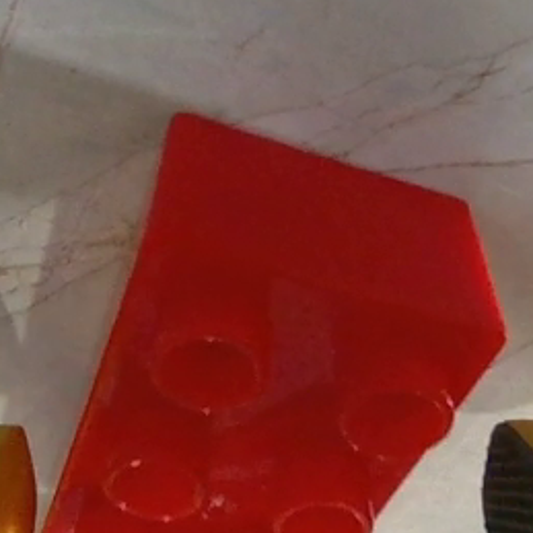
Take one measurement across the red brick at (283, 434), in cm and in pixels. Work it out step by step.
True span ≈ 3.0 cm
Edge pixels: (98, 376), (407, 474)
Span in pixels = √((407 − 98)² + (474 − 376)²) = 324 px
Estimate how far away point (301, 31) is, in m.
0.073
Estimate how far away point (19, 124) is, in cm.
7.9
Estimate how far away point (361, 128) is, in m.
0.078
